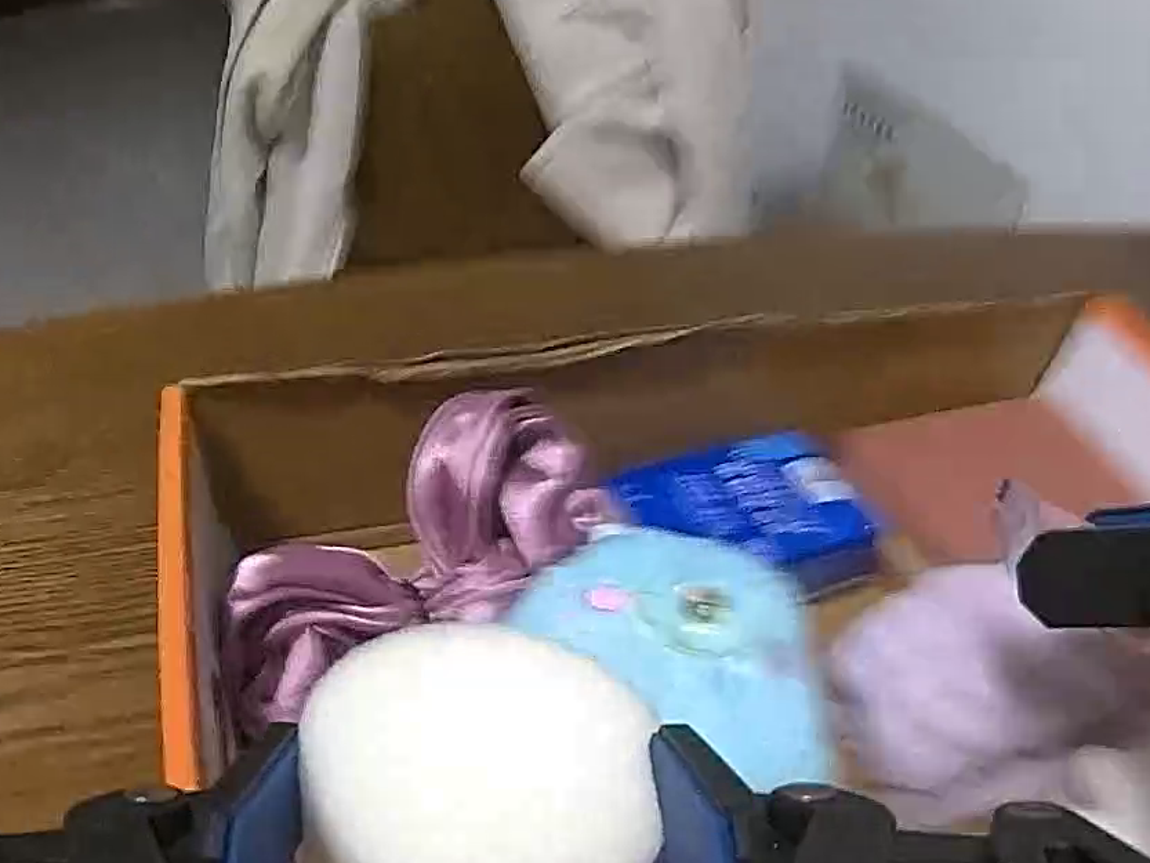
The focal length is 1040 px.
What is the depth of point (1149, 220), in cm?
87.3
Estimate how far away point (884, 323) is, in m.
0.321
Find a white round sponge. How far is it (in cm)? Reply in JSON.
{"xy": [475, 804], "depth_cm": 14.0}
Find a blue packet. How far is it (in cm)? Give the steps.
Location: (751, 500)
Opposite edges: (666, 457), (880, 549)
Size in pixels = √((880 − 666)² + (549 − 457)²) = 233 px
Actual size ≈ 7.3 cm
Depth = focal length × actual size ÷ size in pixels = 1040 × 7.3 ÷ 233 = 32.6 cm
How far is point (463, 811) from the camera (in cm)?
13.9
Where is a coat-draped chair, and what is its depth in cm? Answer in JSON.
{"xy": [489, 31], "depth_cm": 88.3}
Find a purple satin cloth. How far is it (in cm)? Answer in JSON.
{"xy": [447, 514], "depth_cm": 26.7}
